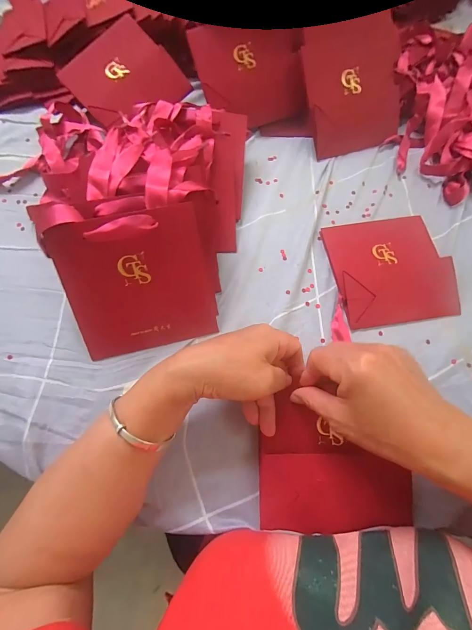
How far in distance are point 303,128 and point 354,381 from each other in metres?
0.42

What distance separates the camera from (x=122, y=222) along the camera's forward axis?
9.69 inches

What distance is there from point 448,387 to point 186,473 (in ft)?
0.96

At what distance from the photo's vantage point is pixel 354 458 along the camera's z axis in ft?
0.86

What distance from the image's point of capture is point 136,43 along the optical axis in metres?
0.41

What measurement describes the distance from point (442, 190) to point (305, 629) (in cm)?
51.0

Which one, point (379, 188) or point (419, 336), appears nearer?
point (419, 336)

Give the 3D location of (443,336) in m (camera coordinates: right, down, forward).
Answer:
(0.241, 0.025, 0.324)

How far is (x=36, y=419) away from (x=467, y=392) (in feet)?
1.47

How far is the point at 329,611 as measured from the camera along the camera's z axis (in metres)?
0.18

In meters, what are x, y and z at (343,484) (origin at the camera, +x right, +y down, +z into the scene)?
(0.097, 0.153, 0.252)

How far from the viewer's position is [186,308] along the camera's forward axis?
0.976ft

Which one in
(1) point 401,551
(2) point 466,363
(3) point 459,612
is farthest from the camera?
(2) point 466,363

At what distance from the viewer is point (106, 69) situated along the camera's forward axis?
0.41 meters

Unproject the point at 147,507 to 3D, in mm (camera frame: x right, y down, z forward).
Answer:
(-81, 176, 255)

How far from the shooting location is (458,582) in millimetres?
184

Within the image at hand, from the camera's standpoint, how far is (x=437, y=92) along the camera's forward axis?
424 millimetres

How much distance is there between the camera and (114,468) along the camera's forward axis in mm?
208

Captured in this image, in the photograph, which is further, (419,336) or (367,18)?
(367,18)

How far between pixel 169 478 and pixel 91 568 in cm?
8.0

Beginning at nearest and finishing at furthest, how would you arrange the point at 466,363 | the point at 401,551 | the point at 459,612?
1. the point at 459,612
2. the point at 401,551
3. the point at 466,363

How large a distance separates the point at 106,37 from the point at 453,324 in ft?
2.07
